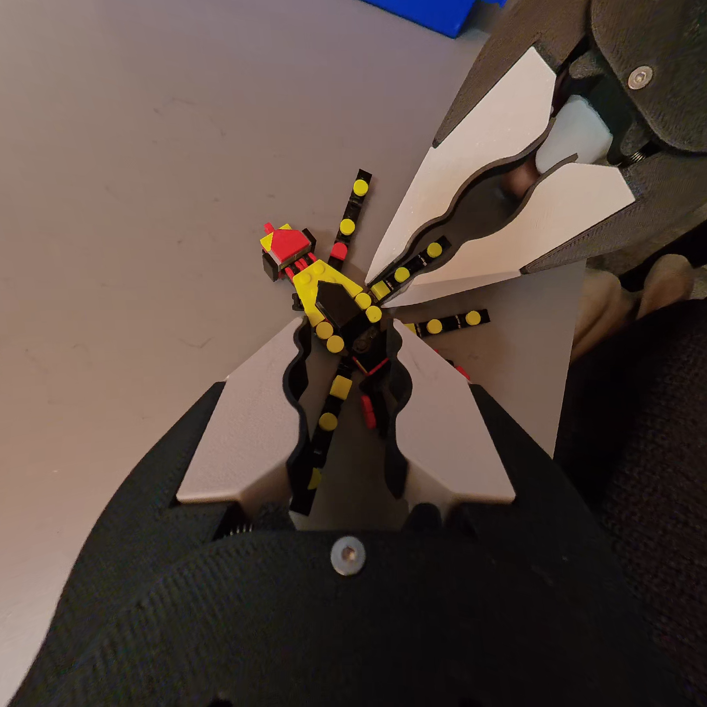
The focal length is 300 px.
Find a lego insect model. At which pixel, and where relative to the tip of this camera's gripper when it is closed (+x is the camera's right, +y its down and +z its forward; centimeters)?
(329, 295), offset (-1.1, -1.2, -1.7)

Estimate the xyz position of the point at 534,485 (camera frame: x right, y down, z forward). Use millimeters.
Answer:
(40, 29, 65)

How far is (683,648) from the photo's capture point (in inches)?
4.45

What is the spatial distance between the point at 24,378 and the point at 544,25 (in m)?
0.237

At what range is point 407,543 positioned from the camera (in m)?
0.052

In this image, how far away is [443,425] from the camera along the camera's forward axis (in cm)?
8.0

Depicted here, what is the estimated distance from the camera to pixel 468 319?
0.550ft

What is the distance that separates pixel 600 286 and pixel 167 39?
362 mm

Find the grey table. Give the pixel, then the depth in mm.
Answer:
(153, 153), 156 mm

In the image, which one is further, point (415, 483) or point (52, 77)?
point (52, 77)

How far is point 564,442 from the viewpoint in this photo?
7.06 inches

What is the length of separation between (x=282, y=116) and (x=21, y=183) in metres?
0.134

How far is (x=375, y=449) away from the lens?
150mm

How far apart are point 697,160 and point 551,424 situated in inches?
5.08

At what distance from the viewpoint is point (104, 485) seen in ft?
0.410

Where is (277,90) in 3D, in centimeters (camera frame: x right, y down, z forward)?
(-4.5, -15.8, 17.8)

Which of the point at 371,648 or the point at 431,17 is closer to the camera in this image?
the point at 371,648

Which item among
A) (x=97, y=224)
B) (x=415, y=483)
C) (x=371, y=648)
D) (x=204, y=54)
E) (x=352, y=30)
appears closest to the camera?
(x=371, y=648)

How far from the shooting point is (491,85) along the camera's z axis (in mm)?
107
